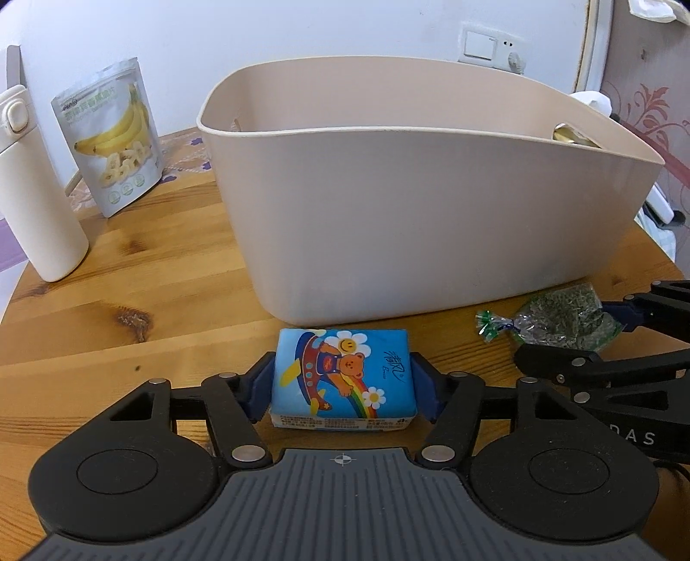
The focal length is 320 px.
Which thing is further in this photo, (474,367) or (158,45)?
(158,45)

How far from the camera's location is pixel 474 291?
0.168 meters

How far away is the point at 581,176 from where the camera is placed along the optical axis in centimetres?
10.9

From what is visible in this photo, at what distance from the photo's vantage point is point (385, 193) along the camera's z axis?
0.107 meters

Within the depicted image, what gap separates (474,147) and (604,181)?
0.088 meters

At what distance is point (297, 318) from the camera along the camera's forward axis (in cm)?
16.7

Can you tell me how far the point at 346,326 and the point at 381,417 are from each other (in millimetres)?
67

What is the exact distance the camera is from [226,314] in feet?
0.626

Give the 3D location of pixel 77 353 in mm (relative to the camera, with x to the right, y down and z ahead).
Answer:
(-186, 49, 164)

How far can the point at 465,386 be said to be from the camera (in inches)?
3.63

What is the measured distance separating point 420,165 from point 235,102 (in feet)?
0.533

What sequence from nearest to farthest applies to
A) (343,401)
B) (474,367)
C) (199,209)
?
(343,401) → (474,367) → (199,209)

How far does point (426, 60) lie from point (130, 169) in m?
0.315

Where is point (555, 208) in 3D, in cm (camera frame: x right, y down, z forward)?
(9.8, -3.5, 12.3)

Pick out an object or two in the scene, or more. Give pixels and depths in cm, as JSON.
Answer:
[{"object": "banana-chip pouch", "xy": [112, 138], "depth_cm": 24.2}, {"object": "gold wrapper", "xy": [574, 136], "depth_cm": 22.0}, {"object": "tissue pack", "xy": [341, 380], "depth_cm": 13.0}]

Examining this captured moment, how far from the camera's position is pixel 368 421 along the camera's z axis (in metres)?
0.124

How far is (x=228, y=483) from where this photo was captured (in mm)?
51

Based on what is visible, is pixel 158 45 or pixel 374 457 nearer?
pixel 374 457
